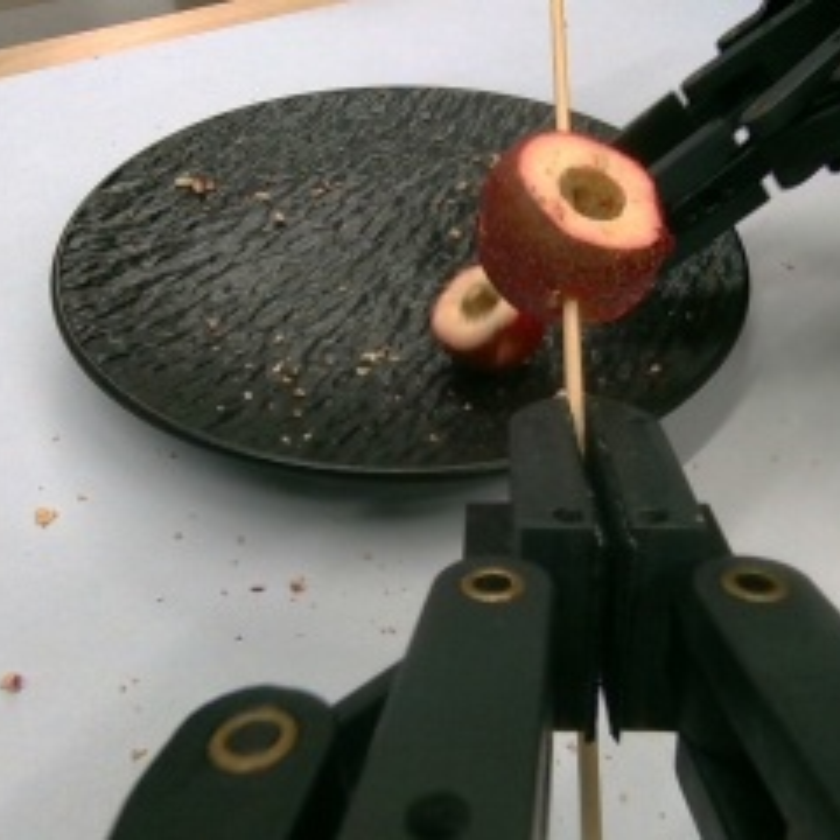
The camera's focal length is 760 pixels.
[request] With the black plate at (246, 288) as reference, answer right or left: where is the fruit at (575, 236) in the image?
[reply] right
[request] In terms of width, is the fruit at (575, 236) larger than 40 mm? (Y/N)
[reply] N
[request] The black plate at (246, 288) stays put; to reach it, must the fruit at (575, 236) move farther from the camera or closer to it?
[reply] farther
